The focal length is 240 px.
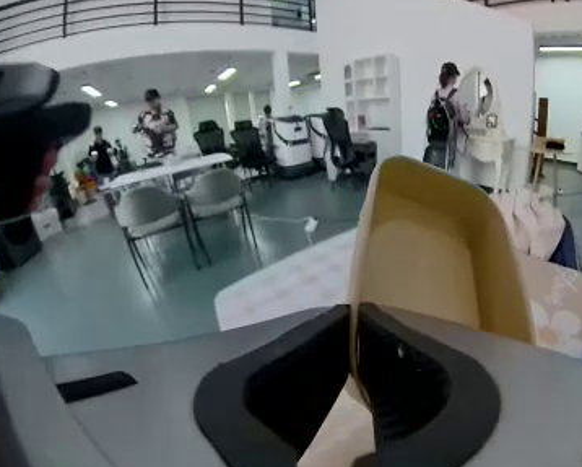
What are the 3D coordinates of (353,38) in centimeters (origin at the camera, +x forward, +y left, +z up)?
(311.5, -88.7, 315.9)

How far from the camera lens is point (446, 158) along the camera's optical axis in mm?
1858

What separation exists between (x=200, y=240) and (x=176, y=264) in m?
0.406

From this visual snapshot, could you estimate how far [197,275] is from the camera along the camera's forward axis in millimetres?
1987

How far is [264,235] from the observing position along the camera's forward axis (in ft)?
7.958

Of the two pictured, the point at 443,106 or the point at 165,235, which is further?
the point at 165,235

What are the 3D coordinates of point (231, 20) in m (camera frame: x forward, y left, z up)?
(3.430, 1.271, 3.658)

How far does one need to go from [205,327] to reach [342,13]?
15.450ft

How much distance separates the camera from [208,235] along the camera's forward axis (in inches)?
103.38

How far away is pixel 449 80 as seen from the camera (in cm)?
160.7

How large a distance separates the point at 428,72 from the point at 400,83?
0.478 metres

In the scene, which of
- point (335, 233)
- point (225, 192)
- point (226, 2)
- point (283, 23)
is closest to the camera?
point (225, 192)

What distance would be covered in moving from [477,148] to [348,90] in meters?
2.411

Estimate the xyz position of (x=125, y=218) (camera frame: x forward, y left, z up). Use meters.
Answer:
(1.640, 1.152, 0.064)

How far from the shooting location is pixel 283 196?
3.418 metres

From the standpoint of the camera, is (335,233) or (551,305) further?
(335,233)

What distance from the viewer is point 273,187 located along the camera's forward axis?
3848 mm

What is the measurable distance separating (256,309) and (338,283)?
0.605ft

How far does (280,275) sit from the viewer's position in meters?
0.612

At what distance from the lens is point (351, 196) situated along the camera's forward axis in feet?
9.901

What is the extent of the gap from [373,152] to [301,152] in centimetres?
137.3

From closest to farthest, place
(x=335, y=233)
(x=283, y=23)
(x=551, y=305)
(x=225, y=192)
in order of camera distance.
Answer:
(x=551, y=305) → (x=225, y=192) → (x=335, y=233) → (x=283, y=23)
